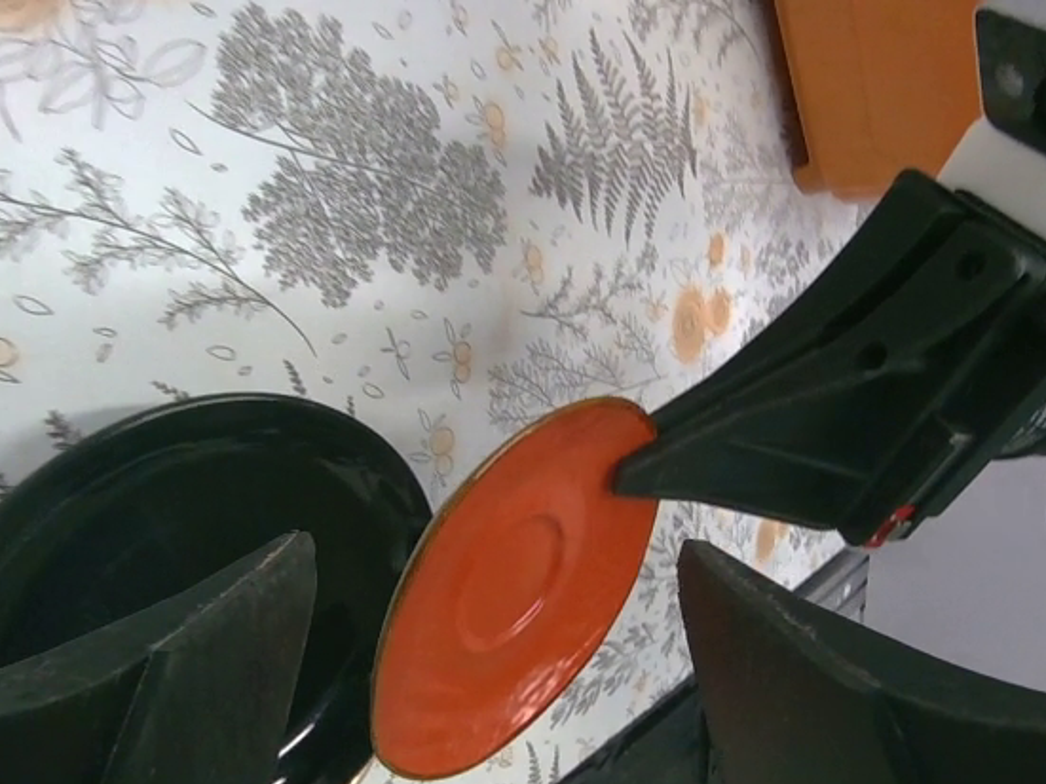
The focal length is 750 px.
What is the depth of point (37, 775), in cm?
6.1
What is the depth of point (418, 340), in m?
0.283
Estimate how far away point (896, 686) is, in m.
0.075
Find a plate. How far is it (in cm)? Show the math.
Position in the image: (519, 579)
Endpoints: (404, 775), (621, 401)
Size in pixels = √((621 - 404)² + (775 - 401)²) = 432 px
Physical size ≈ 11.5 cm
Distance from the camera = focal length × physical size / size in pixels = 750 × 11.5 / 432 = 20.0 cm
